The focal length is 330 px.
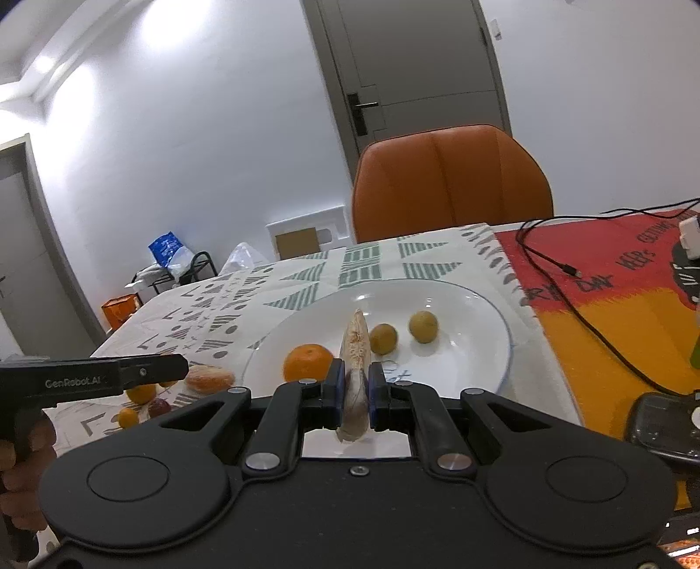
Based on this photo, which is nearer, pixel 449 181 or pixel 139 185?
pixel 449 181

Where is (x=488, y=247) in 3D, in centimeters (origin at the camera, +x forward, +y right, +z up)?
(39.1, 16.4, 5.3)

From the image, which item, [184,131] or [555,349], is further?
[184,131]

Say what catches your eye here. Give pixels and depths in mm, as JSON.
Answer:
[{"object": "peeled citrus segment", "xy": [357, 350], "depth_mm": 136}]

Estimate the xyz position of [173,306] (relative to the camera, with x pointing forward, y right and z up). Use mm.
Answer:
(540, -348, -31)

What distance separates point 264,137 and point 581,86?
1.529 metres

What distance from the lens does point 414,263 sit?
0.428 metres

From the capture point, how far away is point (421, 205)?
743 mm

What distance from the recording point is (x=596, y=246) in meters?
0.363

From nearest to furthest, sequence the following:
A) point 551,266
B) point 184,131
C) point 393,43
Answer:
point 551,266 < point 393,43 < point 184,131

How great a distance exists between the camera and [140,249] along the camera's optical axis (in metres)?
1.986

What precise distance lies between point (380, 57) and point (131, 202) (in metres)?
1.854

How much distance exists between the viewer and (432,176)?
2.431 ft

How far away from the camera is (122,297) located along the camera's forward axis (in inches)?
83.93

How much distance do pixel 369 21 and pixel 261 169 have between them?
3.330ft

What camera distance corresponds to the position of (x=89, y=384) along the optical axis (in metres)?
0.122

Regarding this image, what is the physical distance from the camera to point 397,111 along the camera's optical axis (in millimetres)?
1480

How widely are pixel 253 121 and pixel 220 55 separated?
19.04 inches
